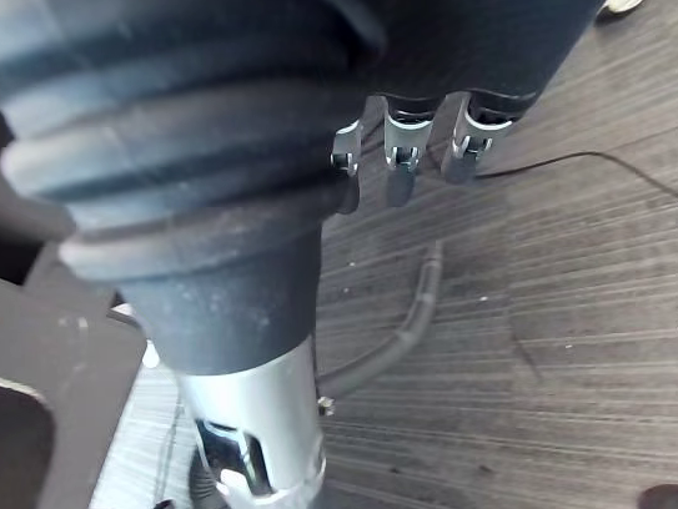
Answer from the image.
Query: Can you measure pixel x=179, y=326 to pixel x=552, y=71?
A) 19.1 cm
B) 8.7 cm
Result: B)
Query: Can you measure pixel x=617, y=191 to pixel x=588, y=228?
A) 5.9 cm
B) 8.3 cm
C) 4.2 cm
Result: A)
Query: Can you measure pixel x=302, y=419 to pixel x=206, y=323?
A) 5.8 cm
B) 3.9 cm
Result: A)
Query: Give me the range from the camera to pixel x=295, y=394.
A) 4.7 cm
B) 9.7 cm
Result: B)
Query: Can you see whether pixel x=588, y=228 or pixel x=552, y=71 is farther from the camera?
A) pixel x=588, y=228
B) pixel x=552, y=71
Result: A)
Query: Which one is closer up, pixel x=302, y=419 or pixel x=206, y=323?
A) pixel x=206, y=323
B) pixel x=302, y=419
Result: A)
Query: Estimate how far from the lens pixel x=617, y=191 is.
A) 55.3 cm
B) 18.3 cm
C) 31.8 cm
Result: A)
